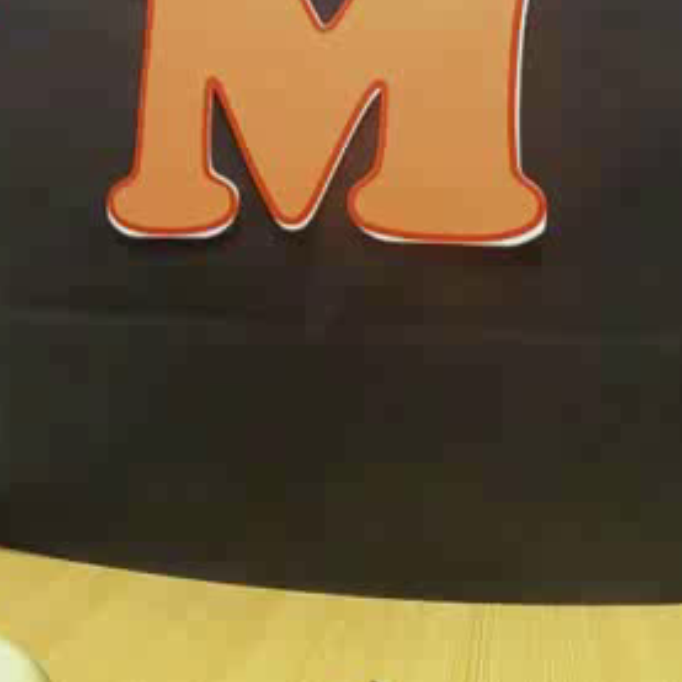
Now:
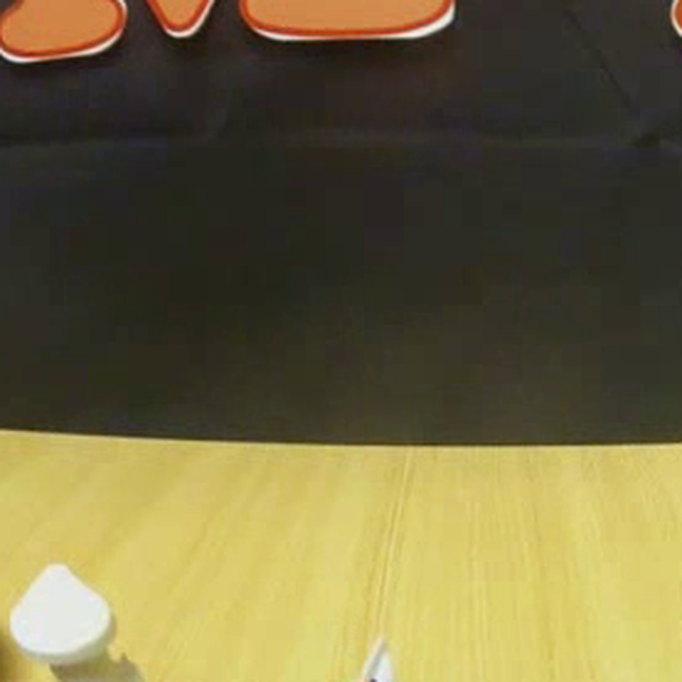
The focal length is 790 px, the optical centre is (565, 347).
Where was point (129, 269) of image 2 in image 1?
[233, 433]
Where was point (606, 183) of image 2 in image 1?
[681, 372]
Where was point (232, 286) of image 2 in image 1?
[332, 455]
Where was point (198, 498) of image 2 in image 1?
[293, 646]
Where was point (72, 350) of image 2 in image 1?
[171, 501]
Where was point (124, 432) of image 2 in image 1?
[217, 577]
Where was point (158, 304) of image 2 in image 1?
[260, 466]
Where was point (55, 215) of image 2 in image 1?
[162, 377]
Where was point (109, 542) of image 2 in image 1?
out of view
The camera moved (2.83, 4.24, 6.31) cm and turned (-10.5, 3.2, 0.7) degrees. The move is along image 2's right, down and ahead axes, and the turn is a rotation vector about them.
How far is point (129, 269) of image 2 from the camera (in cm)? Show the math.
In image 1: (233, 433)
Lens distortion: too large to triangulate
Estimated depth ≈ 56.8 cm
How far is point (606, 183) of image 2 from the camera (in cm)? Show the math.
In image 1: (681, 372)
Lens distortion: too large to triangulate
Estimated depth ≈ 57.6 cm
